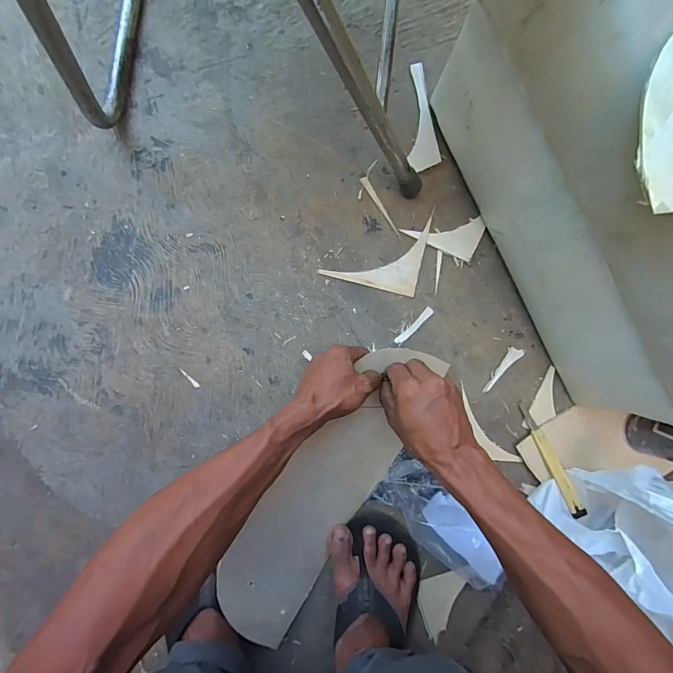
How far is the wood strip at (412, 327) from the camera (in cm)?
53.2
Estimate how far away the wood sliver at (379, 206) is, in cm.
54.3
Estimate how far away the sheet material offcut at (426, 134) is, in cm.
54.9
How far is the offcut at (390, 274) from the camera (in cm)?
53.6
